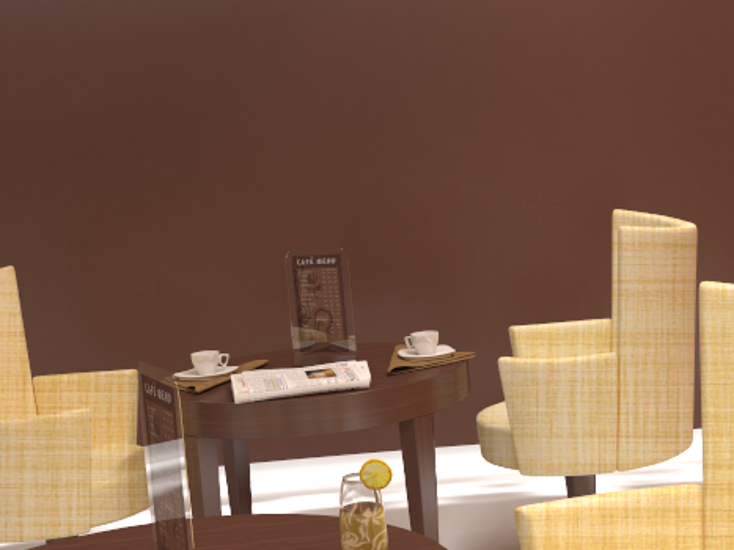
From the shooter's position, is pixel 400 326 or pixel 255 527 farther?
pixel 400 326

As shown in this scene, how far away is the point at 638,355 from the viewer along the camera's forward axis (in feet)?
12.3

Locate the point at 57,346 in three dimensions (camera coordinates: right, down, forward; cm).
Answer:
(-118, 27, 537)

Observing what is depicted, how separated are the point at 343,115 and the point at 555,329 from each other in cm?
137

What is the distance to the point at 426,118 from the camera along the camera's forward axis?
528 centimetres

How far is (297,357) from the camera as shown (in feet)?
13.2

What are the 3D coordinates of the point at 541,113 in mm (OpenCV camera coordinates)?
(661, -610, 5239)

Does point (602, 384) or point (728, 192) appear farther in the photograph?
point (728, 192)

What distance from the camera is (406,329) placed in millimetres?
5365

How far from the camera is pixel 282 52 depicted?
5.28 metres

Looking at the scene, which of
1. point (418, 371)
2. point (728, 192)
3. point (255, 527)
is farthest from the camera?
point (728, 192)

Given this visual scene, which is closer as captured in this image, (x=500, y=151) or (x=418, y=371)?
(x=418, y=371)

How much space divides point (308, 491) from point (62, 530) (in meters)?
1.76

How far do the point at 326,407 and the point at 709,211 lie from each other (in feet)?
7.47

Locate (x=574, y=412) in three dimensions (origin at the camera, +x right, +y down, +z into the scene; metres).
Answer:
(0.56, 0.37, 3.77)

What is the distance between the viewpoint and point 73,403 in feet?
14.0

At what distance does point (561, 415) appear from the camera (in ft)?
12.4

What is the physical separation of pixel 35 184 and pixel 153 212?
1.49ft

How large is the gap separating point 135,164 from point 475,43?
137cm

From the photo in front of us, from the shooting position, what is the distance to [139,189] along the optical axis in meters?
5.33

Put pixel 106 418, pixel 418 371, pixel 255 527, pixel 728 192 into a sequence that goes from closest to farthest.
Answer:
pixel 255 527 → pixel 418 371 → pixel 106 418 → pixel 728 192

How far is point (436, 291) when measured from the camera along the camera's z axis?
5345 mm

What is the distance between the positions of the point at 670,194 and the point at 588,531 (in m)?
3.06
